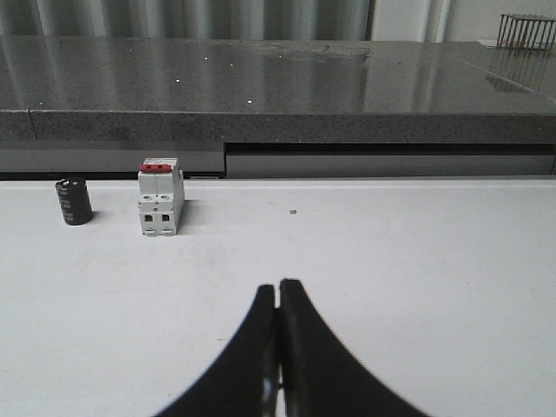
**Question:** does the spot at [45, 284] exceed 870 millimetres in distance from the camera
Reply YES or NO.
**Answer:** NO

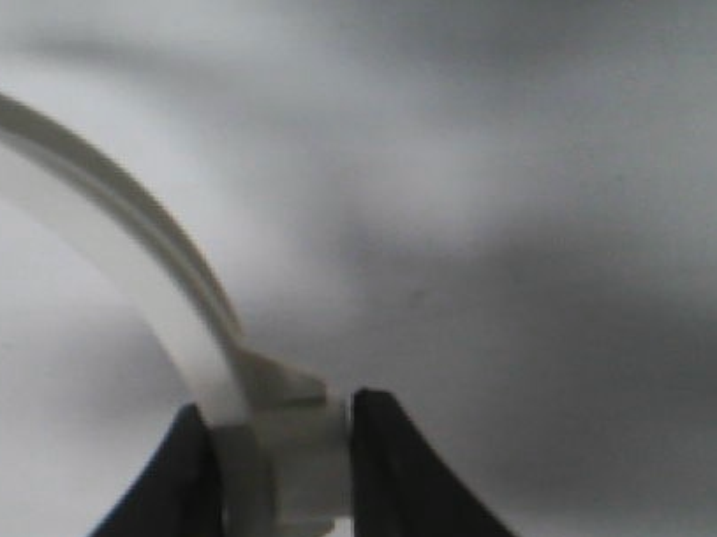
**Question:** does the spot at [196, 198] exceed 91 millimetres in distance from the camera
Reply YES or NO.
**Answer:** YES

